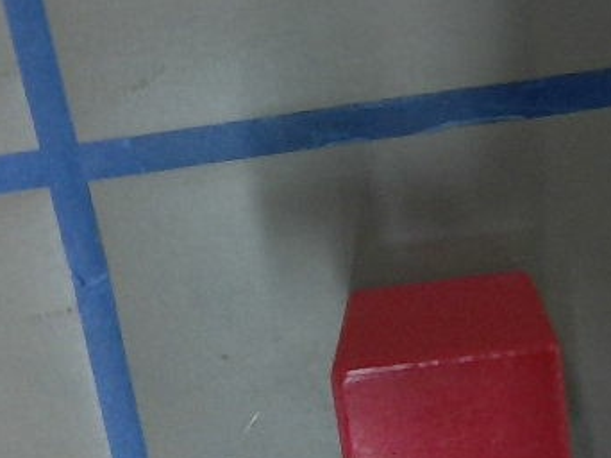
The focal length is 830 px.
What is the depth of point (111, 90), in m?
0.21
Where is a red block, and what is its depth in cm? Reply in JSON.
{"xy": [458, 424], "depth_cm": 17.8}
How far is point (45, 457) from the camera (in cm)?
22.8
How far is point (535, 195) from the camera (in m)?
0.21
